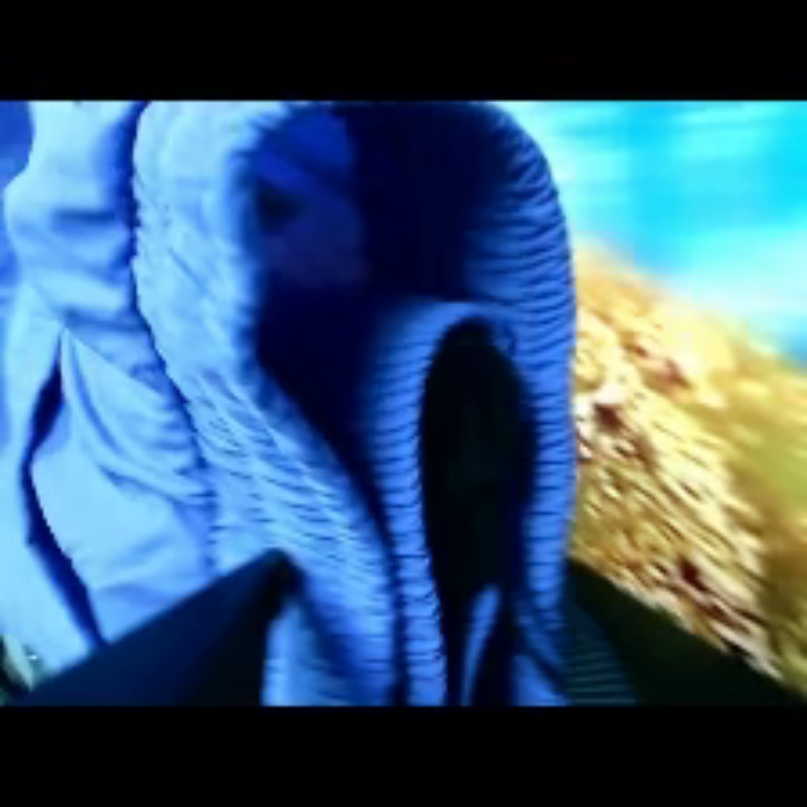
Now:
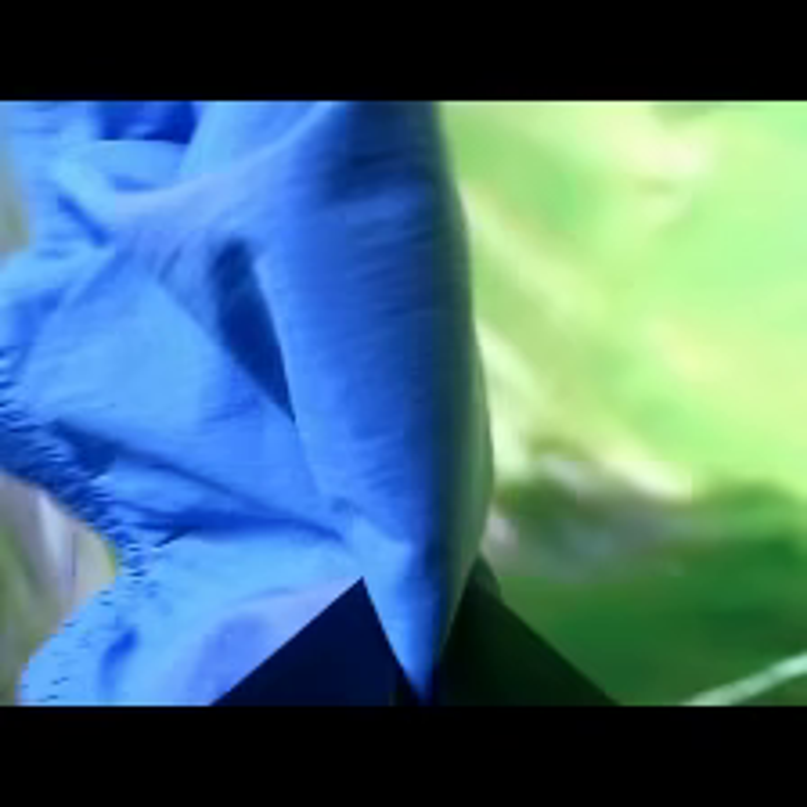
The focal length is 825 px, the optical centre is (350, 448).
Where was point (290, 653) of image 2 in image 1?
on the gripper
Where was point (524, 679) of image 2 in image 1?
on the gripper
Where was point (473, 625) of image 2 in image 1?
on the gripper
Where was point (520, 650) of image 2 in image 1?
on the gripper
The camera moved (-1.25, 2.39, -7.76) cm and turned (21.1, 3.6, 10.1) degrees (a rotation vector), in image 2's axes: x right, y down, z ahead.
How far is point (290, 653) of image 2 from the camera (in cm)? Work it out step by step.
In image 1: it moves with the camera, so can't triangulate
Estimated depth ≈ 11.6 cm
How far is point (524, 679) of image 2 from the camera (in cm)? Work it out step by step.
In image 1: it moves with the camera, so can't triangulate
Estimated depth ≈ 11.0 cm
